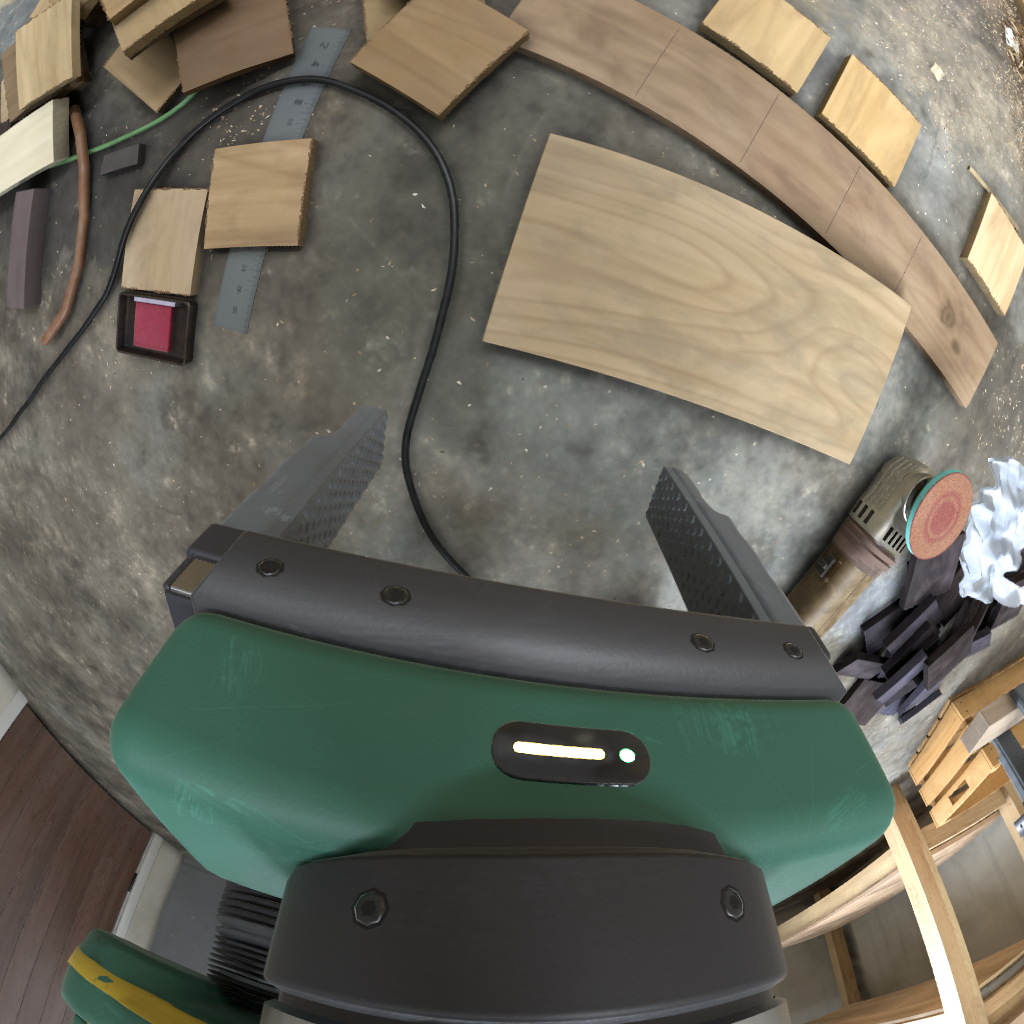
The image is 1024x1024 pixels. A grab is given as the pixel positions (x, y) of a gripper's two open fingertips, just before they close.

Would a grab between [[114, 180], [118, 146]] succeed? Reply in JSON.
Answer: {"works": true}

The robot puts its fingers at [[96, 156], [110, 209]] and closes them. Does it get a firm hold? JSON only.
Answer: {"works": false, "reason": "slips"}

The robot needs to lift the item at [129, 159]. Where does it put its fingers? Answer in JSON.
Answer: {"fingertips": [[122, 180], [127, 140]]}

